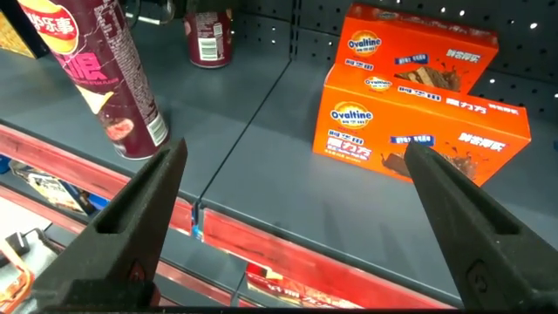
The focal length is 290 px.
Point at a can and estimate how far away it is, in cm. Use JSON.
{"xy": [82, 26], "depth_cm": 20.7}
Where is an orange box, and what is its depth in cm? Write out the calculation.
Location: (431, 51)
Edge pixels: (341, 32), (487, 64)
Size in pixels = sqrt((487 - 341)**2 + (64 - 32)**2) = 149 px
Real size ~ 17.4 cm
Depth = focal length * real size / size in pixels = 290 * 17.4 / 149 = 33.9 cm
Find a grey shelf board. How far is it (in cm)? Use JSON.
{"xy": [336, 208], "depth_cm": 29.7}
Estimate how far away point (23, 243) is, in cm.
108.5
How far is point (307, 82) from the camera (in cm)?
42.1
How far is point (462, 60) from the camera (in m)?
0.342
